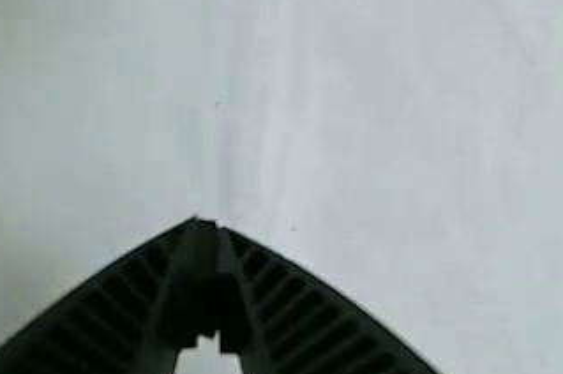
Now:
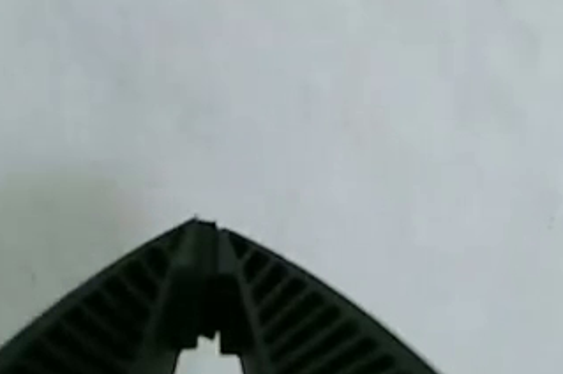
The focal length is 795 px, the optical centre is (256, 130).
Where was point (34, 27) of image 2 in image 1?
[451, 10]
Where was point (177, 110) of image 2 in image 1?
out of view
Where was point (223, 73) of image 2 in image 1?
out of view
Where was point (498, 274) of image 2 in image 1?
out of view
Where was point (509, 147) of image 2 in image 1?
out of view
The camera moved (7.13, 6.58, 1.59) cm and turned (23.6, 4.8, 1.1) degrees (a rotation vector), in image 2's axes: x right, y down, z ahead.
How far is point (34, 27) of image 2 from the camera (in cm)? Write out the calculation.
In image 1: (451, 10)
Lens distortion: small
With the camera's turn undone = (451, 10) rotated by (-23.6, -4.8, -1.1) degrees = (385, 339)
Shift in x = 385 - 34 = 351 px
Pixels from centre = 385 - 256 = 129 px
Depth = (focal length * move right - pixels from centre * move ahead) / shift = (795 * 7.13 - 129 * 1.59) / 351 = (5668.35 - 205.11) / 351 = 5463.24 / 351 = 15.6 cm
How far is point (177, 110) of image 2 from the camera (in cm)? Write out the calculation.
In image 1: out of view, so can't triangulate
Depth ≈ 15.3 cm
